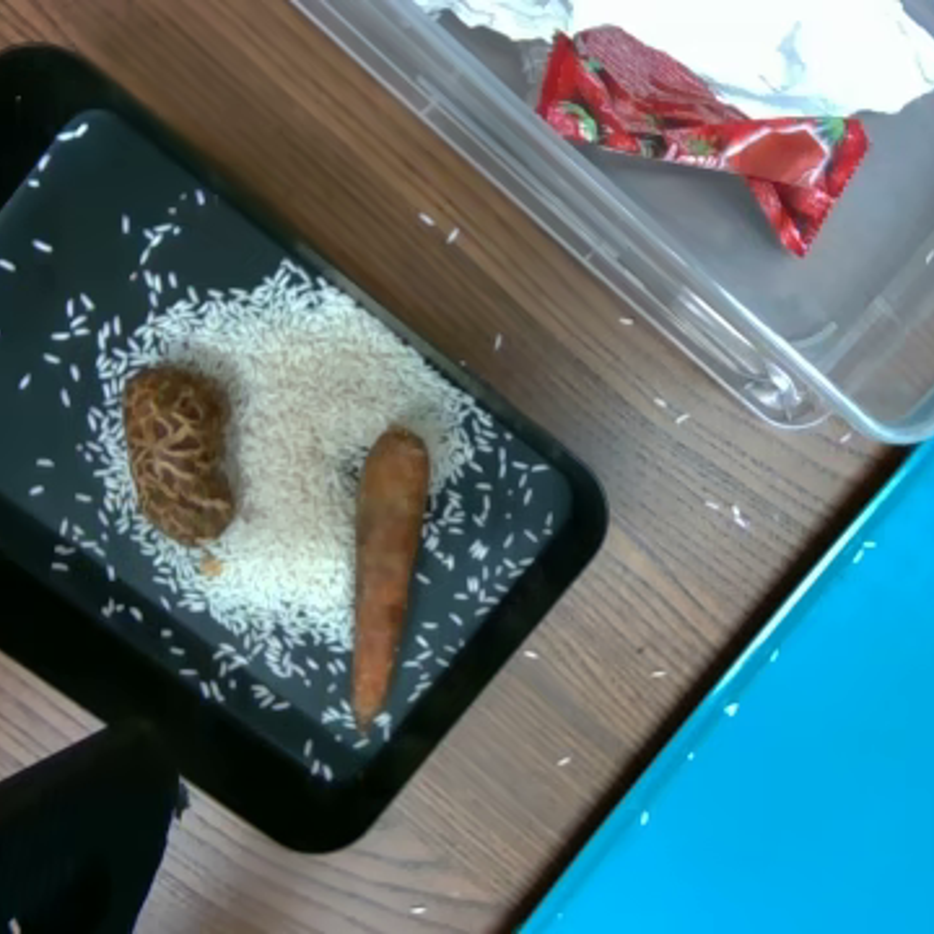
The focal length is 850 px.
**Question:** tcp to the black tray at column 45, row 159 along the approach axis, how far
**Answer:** 0.265 meters

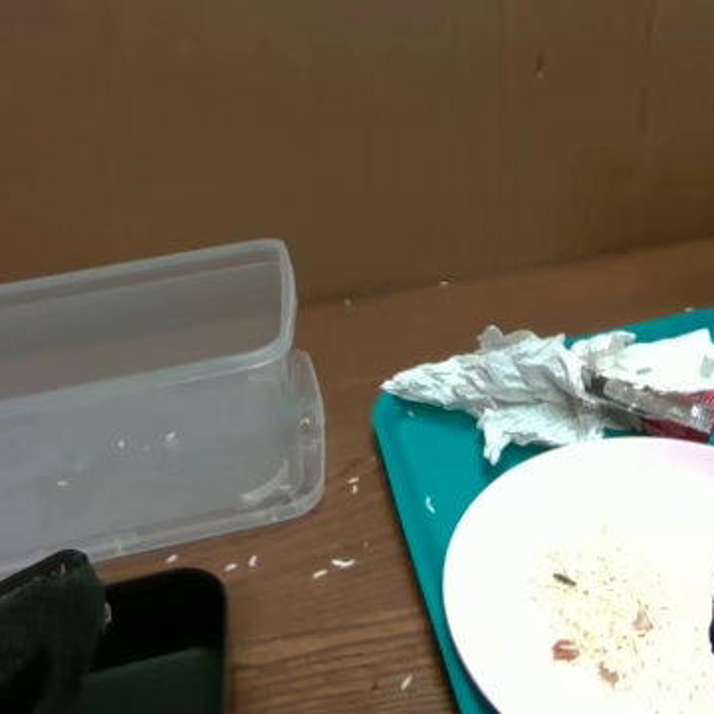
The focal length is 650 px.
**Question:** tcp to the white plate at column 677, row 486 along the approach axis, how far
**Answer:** 0.192 meters

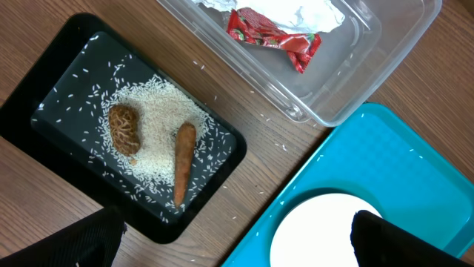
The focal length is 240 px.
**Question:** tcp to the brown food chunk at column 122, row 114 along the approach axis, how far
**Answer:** 0.217 meters

